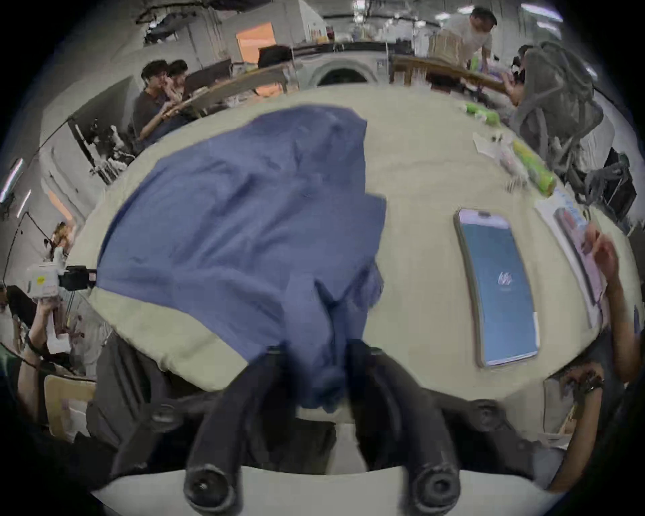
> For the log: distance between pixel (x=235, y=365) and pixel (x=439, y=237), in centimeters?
20.2cm
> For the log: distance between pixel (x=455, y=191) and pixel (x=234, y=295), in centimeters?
24.7cm
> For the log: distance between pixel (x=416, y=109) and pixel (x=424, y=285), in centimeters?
49.0cm
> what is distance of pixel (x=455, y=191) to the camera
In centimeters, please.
17.9cm
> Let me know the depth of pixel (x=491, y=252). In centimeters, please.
13.0cm
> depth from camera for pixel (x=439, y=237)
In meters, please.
0.151m
